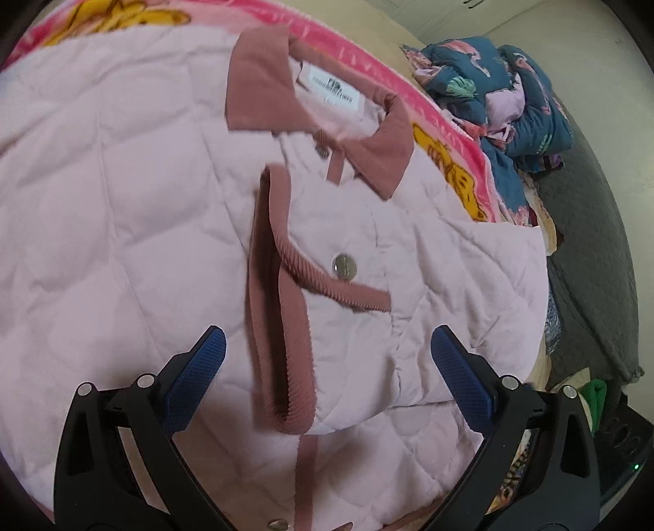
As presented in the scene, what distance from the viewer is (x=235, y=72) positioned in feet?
0.524

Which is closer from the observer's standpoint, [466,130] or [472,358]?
[472,358]

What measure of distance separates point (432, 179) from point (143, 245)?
31.9 cm

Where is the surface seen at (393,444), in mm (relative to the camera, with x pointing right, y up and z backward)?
(55, -151, -161)

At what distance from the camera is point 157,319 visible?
0.352 ft

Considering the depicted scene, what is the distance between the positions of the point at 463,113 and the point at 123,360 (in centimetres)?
83.7

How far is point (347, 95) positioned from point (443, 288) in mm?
240

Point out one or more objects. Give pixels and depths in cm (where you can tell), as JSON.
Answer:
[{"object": "grey cover", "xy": [589, 253]}, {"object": "rose ribbed cuff", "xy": [282, 311]}, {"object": "dusty-rose collar", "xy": [262, 94], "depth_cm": 17.0}, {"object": "pale pink quilted jacket", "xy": [123, 229], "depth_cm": 10.6}]

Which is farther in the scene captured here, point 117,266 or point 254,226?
point 254,226

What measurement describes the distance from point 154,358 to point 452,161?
533mm

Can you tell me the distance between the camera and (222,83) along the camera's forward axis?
157mm

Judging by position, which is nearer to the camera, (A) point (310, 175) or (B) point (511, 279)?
(A) point (310, 175)

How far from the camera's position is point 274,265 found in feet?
0.479

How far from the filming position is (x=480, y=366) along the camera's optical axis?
7.2cm

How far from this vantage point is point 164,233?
0.121 meters

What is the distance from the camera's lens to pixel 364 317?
6.08 inches

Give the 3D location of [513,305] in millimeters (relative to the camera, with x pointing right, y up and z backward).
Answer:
(185, -45, -196)

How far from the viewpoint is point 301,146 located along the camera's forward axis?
0.623ft
